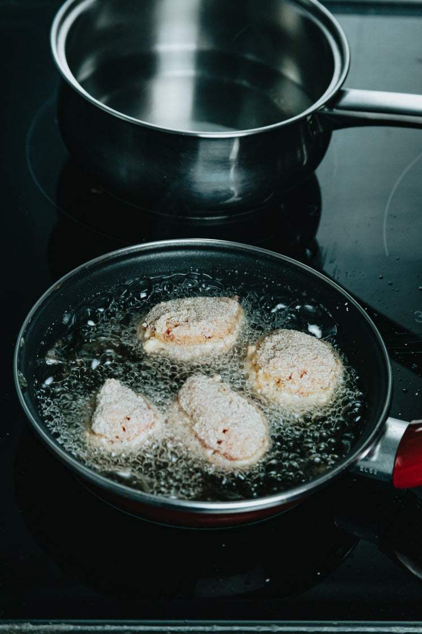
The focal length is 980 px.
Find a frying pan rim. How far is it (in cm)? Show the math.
Pixel: (198, 504)
Opposite edges: (13, 360), (380, 428)
Apparent size = √((380 - 13)² + (428 - 360)²) = 373 px
True size ≈ 21.8 cm
Distance from the camera = focal length × true size / apparent size = 980 × 21.8 / 373 = 57.3 cm
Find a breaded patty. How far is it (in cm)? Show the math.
Pixel: (192, 327)
Opposite edges: (137, 333), (242, 318)
Apparent size = √((242 - 137)² + (333 - 318)²) = 106 px
True size ≈ 7.3 cm
Distance from the camera = focal length × true size / apparent size = 980 × 7.3 / 106 = 67.5 cm
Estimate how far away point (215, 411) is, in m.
0.621
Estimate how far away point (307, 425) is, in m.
0.635
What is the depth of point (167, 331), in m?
0.673
